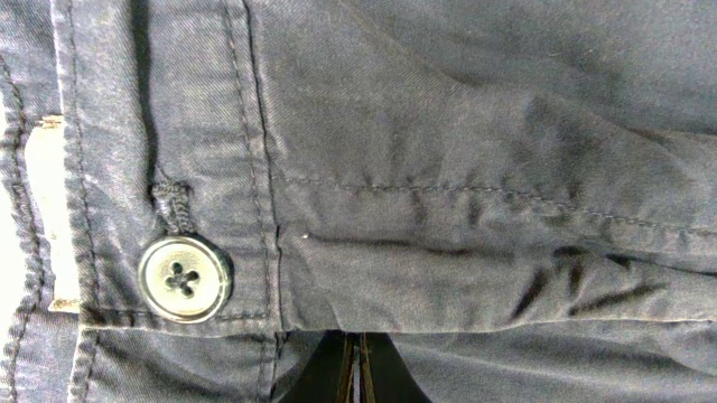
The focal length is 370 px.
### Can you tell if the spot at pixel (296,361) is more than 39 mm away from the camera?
Yes.

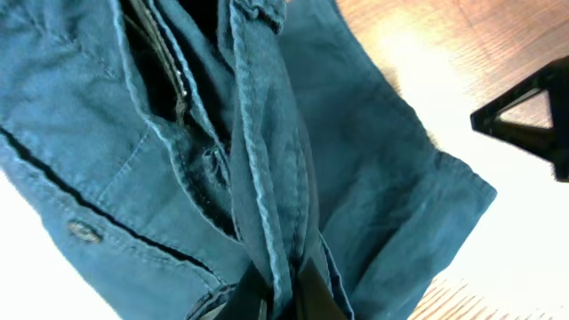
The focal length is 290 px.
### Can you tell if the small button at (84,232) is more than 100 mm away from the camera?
Yes.

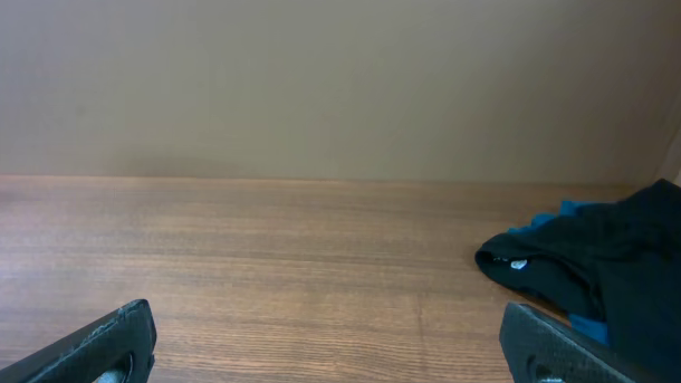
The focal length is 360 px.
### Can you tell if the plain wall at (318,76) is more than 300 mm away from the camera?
Yes.

